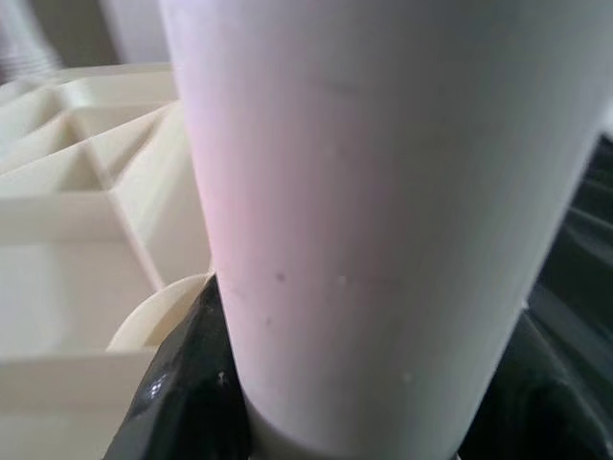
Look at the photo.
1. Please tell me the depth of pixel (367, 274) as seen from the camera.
Looks like 0.054 m.
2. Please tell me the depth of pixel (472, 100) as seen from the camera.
Looks like 0.043 m.
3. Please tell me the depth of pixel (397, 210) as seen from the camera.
Looks like 0.050 m.
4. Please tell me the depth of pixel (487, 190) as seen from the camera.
Looks like 0.049 m.
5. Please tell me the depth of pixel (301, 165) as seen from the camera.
Looks like 0.049 m.
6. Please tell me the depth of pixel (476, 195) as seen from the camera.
Looks like 0.049 m.
